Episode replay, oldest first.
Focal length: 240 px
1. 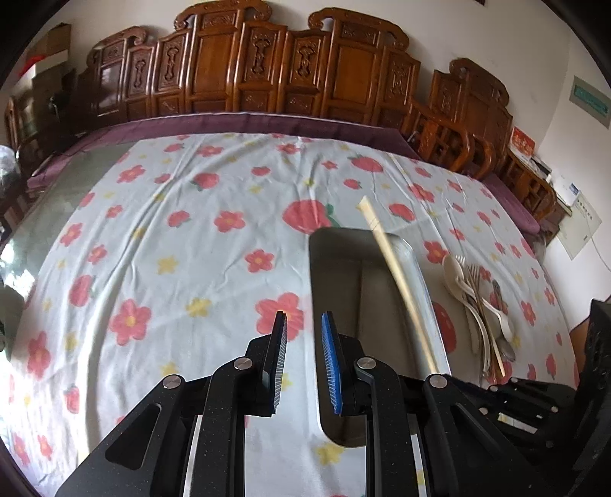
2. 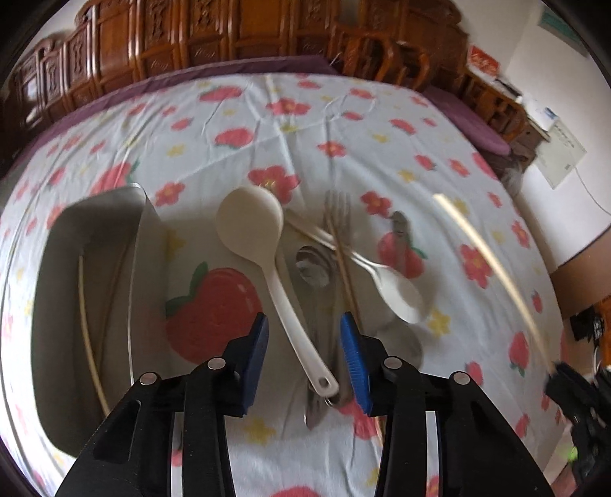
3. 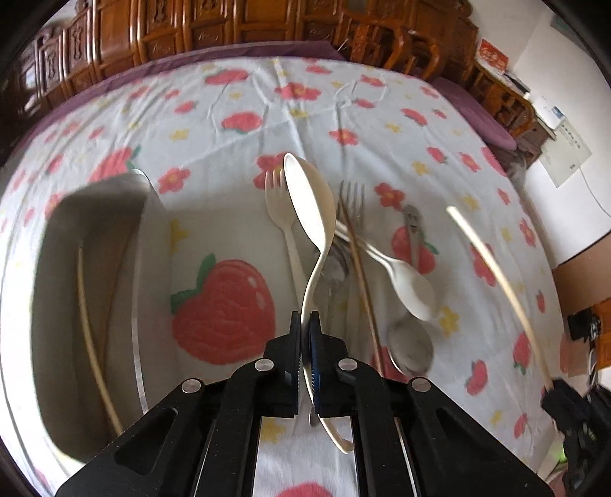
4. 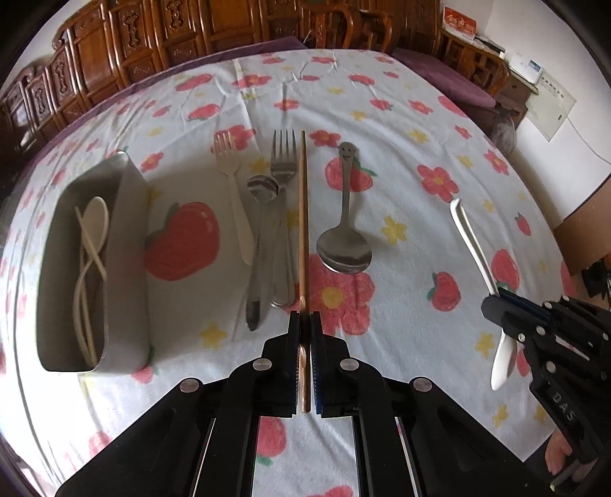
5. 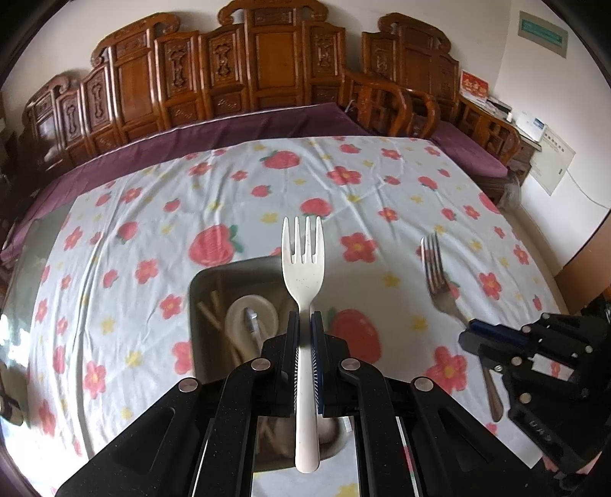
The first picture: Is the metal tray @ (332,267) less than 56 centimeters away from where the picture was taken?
Yes

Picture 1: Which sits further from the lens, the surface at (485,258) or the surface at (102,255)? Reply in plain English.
The more distant is the surface at (485,258).

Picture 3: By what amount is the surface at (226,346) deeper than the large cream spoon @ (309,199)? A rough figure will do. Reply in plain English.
Something like 3 centimeters.

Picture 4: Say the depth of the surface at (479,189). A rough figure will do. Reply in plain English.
Roughly 23 centimeters.

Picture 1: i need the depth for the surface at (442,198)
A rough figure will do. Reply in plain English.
45 centimeters, roughly.

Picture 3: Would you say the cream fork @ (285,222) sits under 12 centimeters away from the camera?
No

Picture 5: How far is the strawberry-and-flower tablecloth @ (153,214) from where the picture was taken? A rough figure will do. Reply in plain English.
Maybe 36 centimeters.

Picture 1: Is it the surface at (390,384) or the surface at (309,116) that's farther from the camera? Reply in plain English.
The surface at (309,116), I'd say.

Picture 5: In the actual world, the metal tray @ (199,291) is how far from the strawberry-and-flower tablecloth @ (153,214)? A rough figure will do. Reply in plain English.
About 24 centimeters apart.

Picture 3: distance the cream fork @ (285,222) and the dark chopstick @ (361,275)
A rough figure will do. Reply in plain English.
Approximately 8 centimeters.

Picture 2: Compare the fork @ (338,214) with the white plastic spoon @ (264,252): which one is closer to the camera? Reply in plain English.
The white plastic spoon, I think.

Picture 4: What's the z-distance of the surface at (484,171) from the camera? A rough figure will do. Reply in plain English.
About 24 centimeters from the camera.

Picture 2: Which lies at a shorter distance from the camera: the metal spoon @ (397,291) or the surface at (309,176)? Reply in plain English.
That's the metal spoon @ (397,291).

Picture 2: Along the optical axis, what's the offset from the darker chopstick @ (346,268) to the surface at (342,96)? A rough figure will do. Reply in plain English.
16 centimeters.

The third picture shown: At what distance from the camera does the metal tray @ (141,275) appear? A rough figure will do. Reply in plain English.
About 11 centimeters from the camera.

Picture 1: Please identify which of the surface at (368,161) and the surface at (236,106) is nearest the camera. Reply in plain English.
The surface at (368,161) is nearer the lens.

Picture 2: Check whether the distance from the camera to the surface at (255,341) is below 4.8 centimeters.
No

